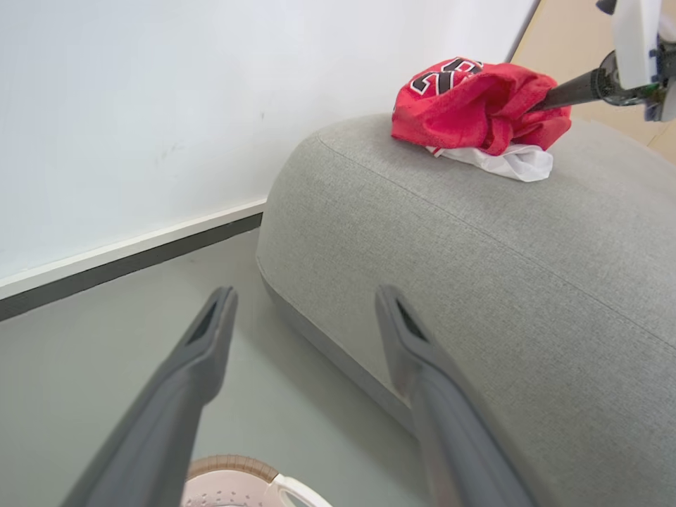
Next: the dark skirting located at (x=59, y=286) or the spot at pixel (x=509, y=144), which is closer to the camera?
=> The spot at pixel (x=509, y=144).
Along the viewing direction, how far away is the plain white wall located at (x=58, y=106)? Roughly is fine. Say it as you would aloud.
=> Fourteen inches.
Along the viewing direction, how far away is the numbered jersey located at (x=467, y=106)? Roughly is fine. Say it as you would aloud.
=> Fourteen inches.
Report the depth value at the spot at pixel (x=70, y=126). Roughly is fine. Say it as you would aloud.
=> Fifteen inches.
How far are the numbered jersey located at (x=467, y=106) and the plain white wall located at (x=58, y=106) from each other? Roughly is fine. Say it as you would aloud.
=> Eighteen inches.
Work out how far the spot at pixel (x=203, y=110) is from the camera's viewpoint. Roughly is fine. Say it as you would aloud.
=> Twenty-one inches.
